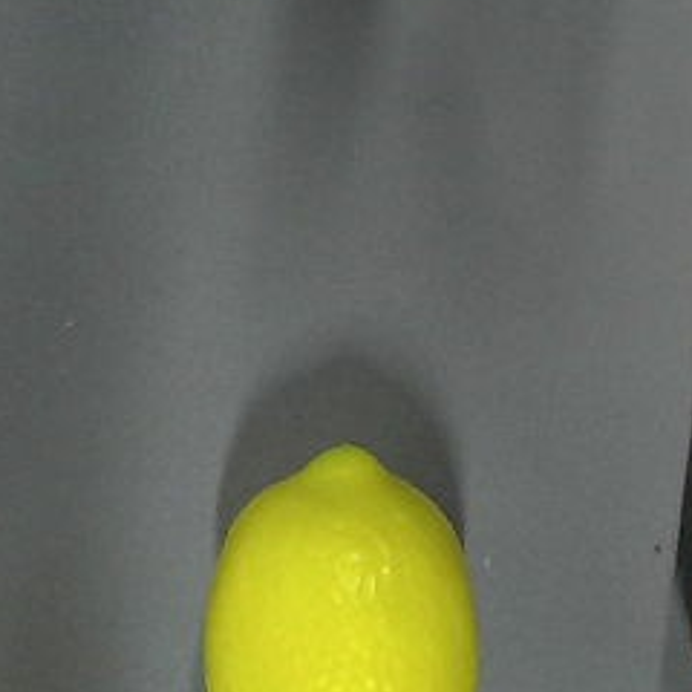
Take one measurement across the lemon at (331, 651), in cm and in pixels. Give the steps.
True size ≈ 6.2 cm
Opposite edges: (206, 651), (477, 651)
Size in pixels = 477 - 206 = 271 px
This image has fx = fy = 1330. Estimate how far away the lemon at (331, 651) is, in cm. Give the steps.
Depth = focal length · true size / size in pixels = 1330 · 6.2 / 271 = 30.4 cm
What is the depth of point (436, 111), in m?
0.35
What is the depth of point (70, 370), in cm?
34.6
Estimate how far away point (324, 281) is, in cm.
35.2
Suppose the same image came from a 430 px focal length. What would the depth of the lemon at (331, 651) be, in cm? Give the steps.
Depth = focal length · true size / size in pixels = 430 · 6.2 / 271 = 9.8 cm
